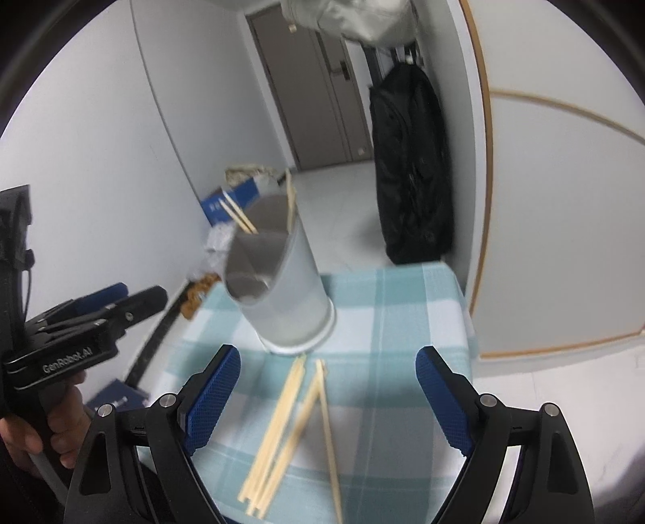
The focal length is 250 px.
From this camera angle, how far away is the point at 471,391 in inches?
2.85

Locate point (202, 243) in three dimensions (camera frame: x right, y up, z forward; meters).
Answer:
(-0.789, 0.220, 1.399)

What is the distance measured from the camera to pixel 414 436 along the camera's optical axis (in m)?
0.20

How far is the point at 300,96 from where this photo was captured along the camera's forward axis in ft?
6.44

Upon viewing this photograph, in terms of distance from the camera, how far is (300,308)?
280 mm

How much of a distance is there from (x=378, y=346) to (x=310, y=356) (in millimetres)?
87

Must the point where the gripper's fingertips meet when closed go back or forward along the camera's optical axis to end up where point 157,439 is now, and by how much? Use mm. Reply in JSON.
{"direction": "back", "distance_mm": 80}

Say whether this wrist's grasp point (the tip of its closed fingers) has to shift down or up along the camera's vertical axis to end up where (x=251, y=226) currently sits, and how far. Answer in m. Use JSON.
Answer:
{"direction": "up", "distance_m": 0.105}

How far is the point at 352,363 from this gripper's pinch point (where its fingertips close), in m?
0.17

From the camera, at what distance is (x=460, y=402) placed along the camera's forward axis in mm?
68

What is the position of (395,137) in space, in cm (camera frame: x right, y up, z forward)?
(11.3, 24.3, 36.5)

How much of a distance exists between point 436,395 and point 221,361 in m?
0.09

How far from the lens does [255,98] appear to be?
1820 millimetres

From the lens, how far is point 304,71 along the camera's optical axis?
175.8 centimetres

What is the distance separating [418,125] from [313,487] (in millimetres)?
529

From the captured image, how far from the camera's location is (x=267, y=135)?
6.872 ft

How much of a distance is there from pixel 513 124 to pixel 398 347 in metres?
0.32

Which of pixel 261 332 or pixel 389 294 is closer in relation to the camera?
pixel 261 332

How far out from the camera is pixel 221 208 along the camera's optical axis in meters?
1.35

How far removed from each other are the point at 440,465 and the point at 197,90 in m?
2.03

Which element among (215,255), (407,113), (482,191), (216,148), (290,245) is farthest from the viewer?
(216,148)

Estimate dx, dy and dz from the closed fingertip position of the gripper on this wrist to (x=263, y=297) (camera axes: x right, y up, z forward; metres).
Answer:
(-0.067, 0.018, 0.117)

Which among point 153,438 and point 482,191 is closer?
point 153,438

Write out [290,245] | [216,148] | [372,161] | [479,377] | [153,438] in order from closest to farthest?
1. [153,438]
2. [290,245]
3. [479,377]
4. [216,148]
5. [372,161]

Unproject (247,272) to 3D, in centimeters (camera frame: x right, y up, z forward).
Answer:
(-11.1, 0.9, 32.7)

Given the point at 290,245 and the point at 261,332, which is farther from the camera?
the point at 261,332

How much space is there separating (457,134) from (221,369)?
412 millimetres
